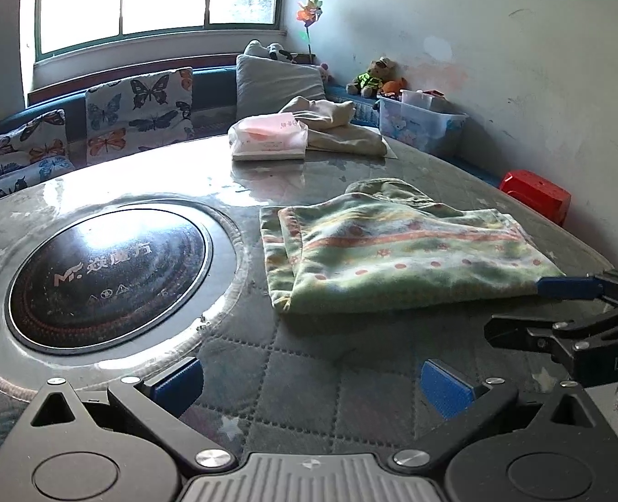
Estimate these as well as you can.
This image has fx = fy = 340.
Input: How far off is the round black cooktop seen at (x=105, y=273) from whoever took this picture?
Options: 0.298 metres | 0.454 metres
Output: 0.298 metres
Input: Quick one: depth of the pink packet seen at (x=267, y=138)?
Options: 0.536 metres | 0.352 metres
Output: 0.536 metres
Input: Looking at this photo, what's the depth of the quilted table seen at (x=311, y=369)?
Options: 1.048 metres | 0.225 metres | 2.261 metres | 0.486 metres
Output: 0.225 metres
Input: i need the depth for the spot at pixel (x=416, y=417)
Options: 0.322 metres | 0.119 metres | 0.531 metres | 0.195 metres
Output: 0.195 metres
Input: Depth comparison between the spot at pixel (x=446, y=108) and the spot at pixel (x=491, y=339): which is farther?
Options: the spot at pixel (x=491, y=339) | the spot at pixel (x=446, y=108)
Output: the spot at pixel (x=446, y=108)
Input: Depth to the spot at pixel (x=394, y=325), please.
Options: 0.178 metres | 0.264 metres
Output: 0.264 metres
